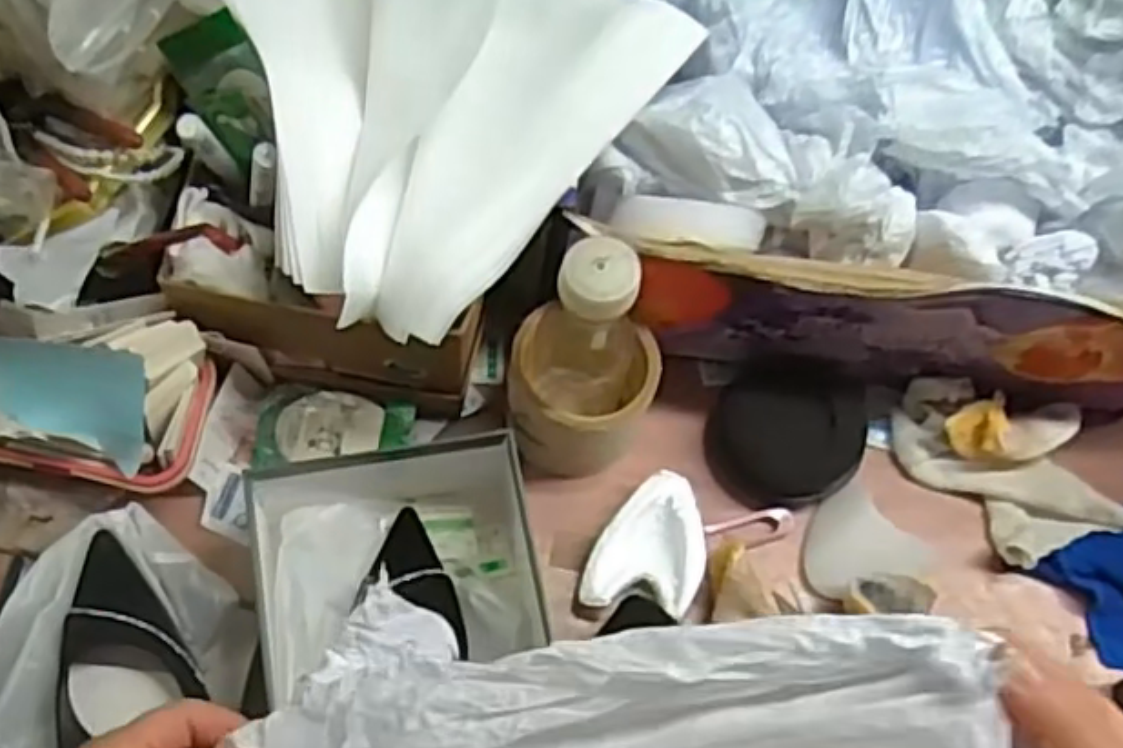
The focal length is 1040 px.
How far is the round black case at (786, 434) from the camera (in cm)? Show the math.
Opposite edges: (704, 433), (868, 433)
True size ≈ 10.5 cm
Apparent size = 868 − 704 = 164 px
Distance from the camera = focal length × true size / apparent size = 1040 × 10.5 / 164 = 66.6 cm
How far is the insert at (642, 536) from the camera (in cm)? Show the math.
Opposite edges: (673, 472), (673, 622)
True size ≈ 9.2 cm
Apparent size = 622 − 472 = 150 px
Distance from the camera = focal length × true size / apparent size = 1040 × 9.2 / 150 = 63.8 cm
